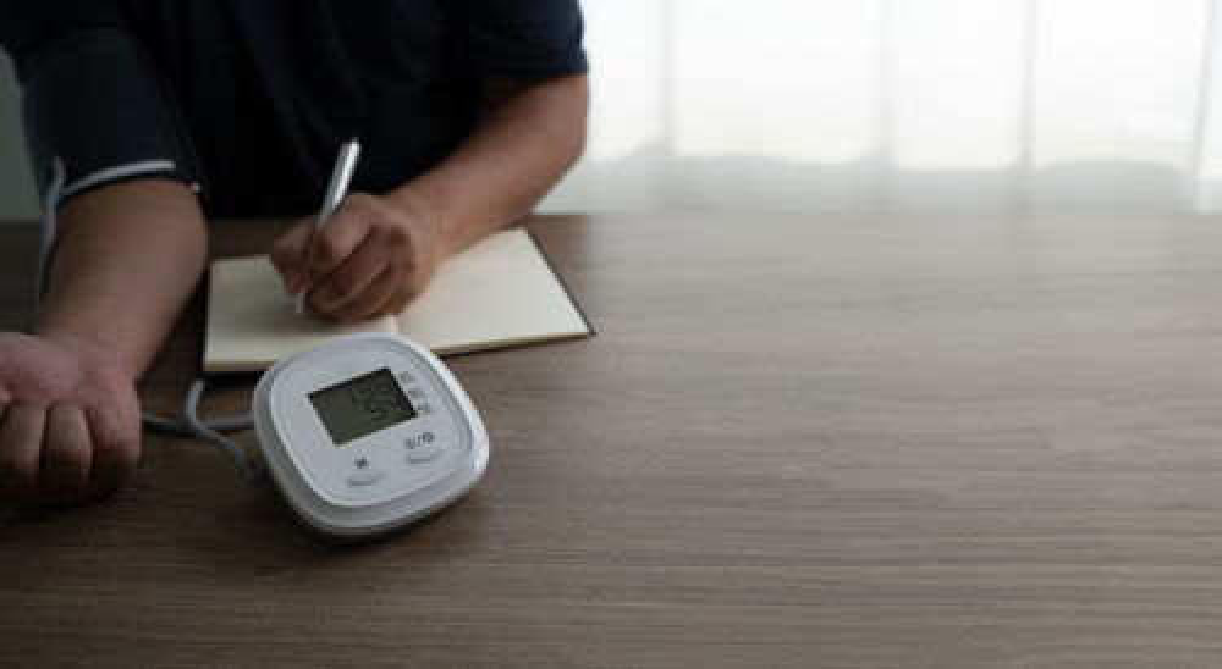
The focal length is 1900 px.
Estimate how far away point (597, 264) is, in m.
1.420
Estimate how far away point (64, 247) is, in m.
1.364
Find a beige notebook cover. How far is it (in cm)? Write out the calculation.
Position in the image: (438, 321)
Opposite edges: (208, 325), (565, 296)
Size in pixels = √((565 − 208)² + (325 − 296)²) = 358 px
Physical size ≈ 25.2 cm
Depth = focal length × physical size / size in pixels = 1900 × 25.2 / 358 = 133.7 cm
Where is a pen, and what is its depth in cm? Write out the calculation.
Position in the image: (331, 203)
Opposite edges: (294, 311), (355, 137)
Size in pixels = √((355 − 294)² + (311 − 137)²) = 184 px
Physical size ≈ 12.7 cm
Depth = focal length × physical size / size in pixels = 1900 × 12.7 / 184 = 131.1 cm
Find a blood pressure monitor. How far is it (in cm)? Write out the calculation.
Position in the image: (367, 435)
Opposite edges: (255, 413), (487, 457)
Size in pixels = √((487 − 255)² + (457 − 413)²) = 236 px
Physical size ≈ 14.0 cm
Depth = focal length × physical size / size in pixels = 1900 × 14.0 / 236 = 112.7 cm
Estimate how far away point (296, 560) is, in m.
1.077
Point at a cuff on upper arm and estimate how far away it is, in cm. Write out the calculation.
Position in the image: (101, 113)
Opposite edges: (25, 59), (201, 184)
Size in pixels = √((201 − 25)² + (184 − 59)²) = 216 px
Physical size ≈ 16.3 cm
Depth = focal length × physical size / size in pixels = 1900 × 16.3 / 216 = 143.4 cm
